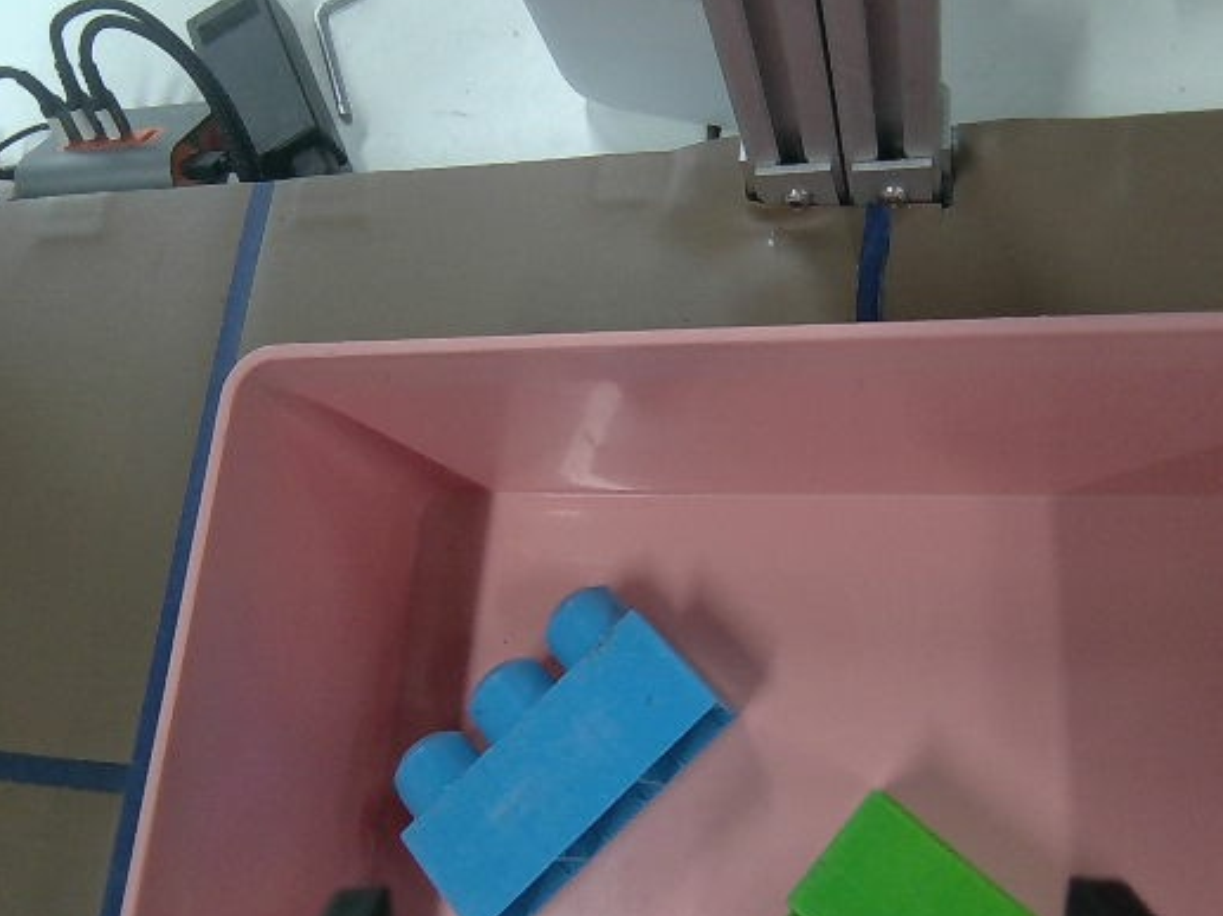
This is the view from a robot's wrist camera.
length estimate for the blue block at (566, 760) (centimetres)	10
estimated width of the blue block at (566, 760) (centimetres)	6
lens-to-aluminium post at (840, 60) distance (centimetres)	31
